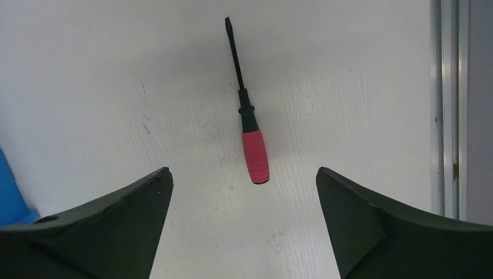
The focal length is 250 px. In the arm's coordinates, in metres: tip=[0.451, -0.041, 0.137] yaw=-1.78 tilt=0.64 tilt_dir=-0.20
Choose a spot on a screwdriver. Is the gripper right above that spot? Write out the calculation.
Screwdriver: pixel (254, 145)
Spot straight below the gripper: (246, 135)
Gap right in the image ≈ 0.008 m
Gap up in the image ≈ -0.010 m
Image right, in the arm's axes = (cos(yaw), sin(yaw)) = (cos(-1.78), sin(-1.78)) = (-0.208, -0.978)
Image up, in the arm's axes = (-sin(yaw), cos(yaw)) = (0.978, -0.208)
Move = gap right × image right + gap up × image up = 0.008 × (-0.208, -0.978) + (-0.010) × (0.978, -0.208) = (-0.011, -0.006) m
New position = tip + move = (0.451, -0.041) + (-0.011, -0.006) = (0.440, -0.047) m
Length of the move = √((-0.011)² + (-0.006)²) = 0.013 m
Lined up (within 0.02 m)? 0.013 < 0.02, so yes
